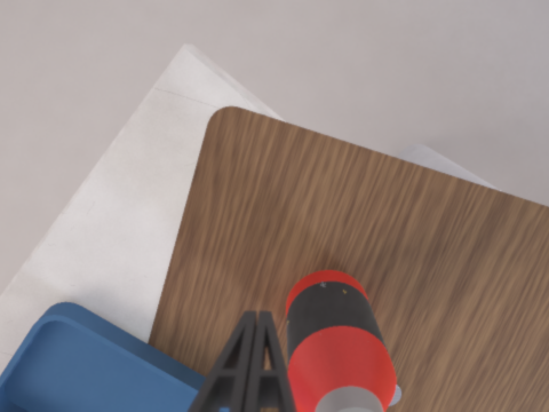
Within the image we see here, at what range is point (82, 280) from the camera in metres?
0.296

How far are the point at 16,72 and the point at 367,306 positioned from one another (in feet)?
3.387

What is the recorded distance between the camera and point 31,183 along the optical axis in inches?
43.80

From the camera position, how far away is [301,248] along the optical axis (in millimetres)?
289

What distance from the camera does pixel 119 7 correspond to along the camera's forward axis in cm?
100.3

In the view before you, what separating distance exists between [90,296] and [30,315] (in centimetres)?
4.0

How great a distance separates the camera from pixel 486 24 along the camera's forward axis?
3.300 feet

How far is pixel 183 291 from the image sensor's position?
11.69 inches

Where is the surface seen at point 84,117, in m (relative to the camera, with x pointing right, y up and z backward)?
(-0.412, 0.192, -1.068)

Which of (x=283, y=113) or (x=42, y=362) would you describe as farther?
(x=283, y=113)

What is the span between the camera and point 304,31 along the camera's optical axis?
1013 mm

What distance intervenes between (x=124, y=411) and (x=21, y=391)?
65 millimetres

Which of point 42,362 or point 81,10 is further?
point 81,10

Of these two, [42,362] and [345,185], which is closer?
[345,185]

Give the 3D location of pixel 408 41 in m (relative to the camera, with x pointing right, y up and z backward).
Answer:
(0.285, 0.348, -1.017)

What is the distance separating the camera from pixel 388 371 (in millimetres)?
221

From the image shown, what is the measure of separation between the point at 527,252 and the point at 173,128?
0.222 m
